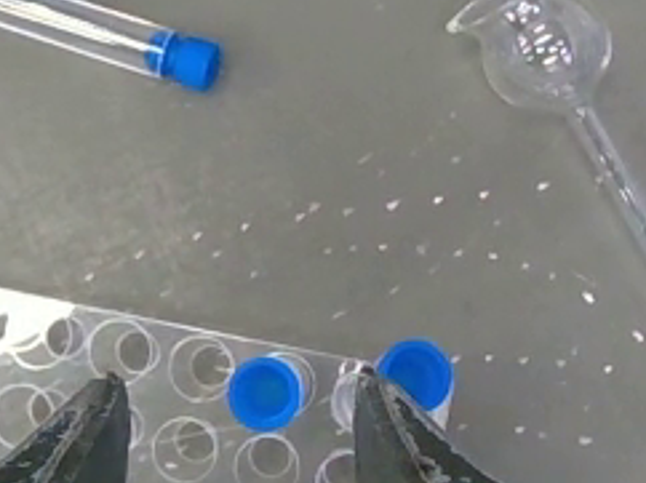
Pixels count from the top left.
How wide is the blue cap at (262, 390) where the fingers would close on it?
Approximately 13 mm.
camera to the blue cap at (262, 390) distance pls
Approximately 185 mm.
